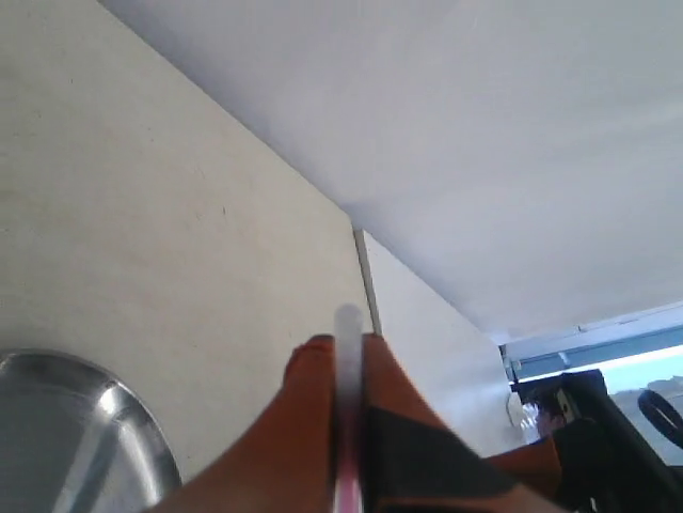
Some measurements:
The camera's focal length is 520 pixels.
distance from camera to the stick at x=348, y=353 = 105 millimeters
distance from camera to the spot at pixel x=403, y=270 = 1228 millimeters
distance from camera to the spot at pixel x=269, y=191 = 777 millimeters
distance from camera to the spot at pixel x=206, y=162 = 648 millimeters
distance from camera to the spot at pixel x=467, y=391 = 1364 millimeters
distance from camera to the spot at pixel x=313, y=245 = 854 millimeters
